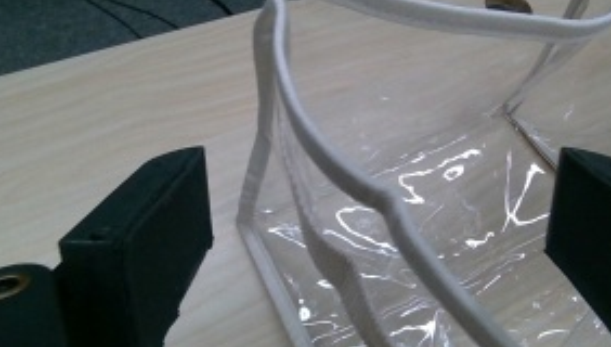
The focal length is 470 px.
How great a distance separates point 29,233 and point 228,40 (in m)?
0.215

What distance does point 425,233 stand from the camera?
0.333 m

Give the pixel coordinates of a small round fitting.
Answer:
[508, 1]

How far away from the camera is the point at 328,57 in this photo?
41.3 centimetres

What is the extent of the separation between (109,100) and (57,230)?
110 mm

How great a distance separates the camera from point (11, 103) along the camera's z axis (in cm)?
37.3

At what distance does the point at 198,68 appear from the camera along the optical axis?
1.309ft

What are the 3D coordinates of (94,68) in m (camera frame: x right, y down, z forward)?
(-0.172, -0.087, 0.394)

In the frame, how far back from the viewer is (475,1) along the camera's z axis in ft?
1.518

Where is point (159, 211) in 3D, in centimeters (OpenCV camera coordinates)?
(-2.3, 0.6, 7.7)

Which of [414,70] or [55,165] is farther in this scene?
[414,70]

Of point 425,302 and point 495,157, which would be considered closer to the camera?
point 425,302

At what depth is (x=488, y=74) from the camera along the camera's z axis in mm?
412

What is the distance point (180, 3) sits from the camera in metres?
1.352

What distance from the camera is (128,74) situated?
1.288 ft

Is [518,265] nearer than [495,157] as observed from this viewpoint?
Yes

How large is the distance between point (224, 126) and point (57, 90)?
135 millimetres

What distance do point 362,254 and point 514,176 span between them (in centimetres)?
14.2
